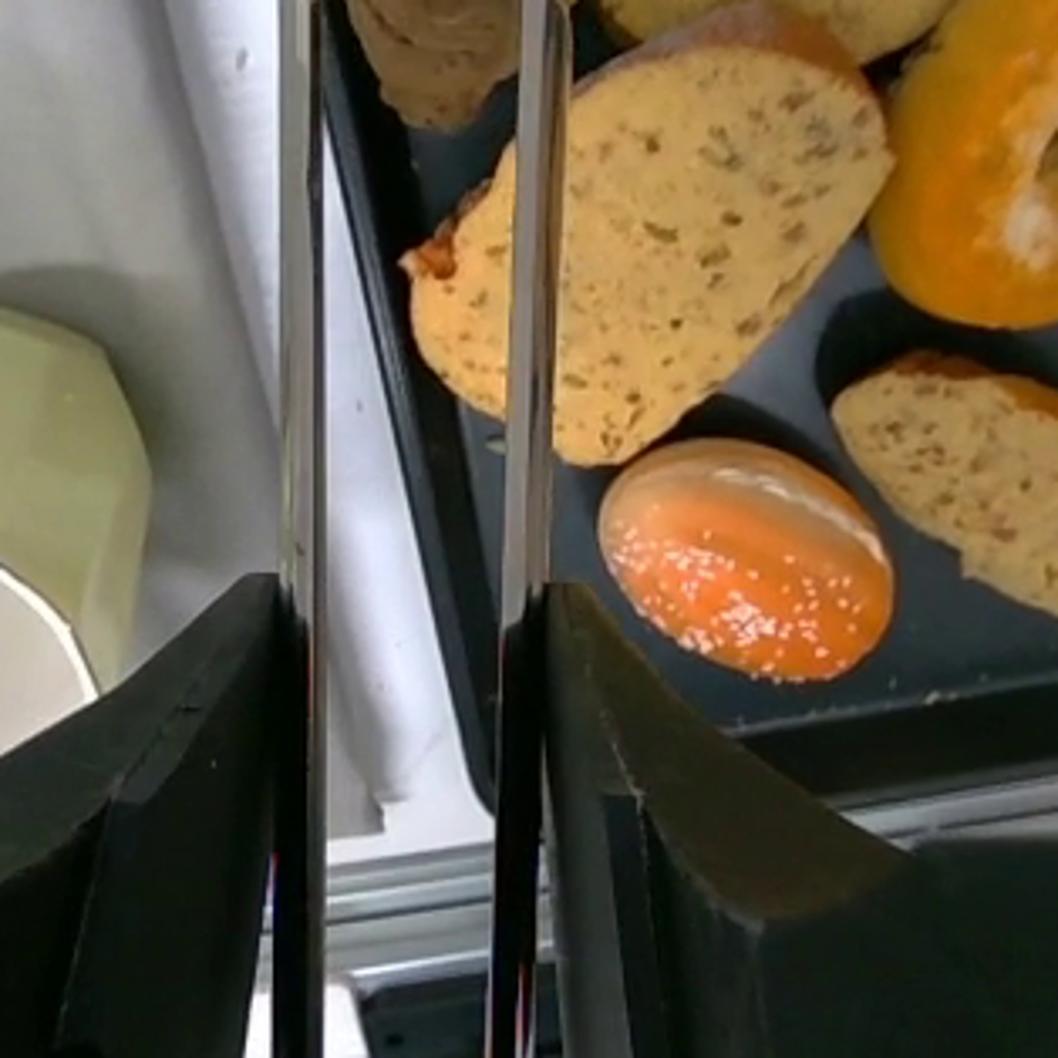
Q1. Can you tell me if the sesame bun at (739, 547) is too wide for a gripper that opens to 0.02m?
[A] Yes
[B] No
A1. A

Q2. Does the sesame bun need to be pushed right or left to be horizontally centred in the photo?
[A] right
[B] left
A2. B

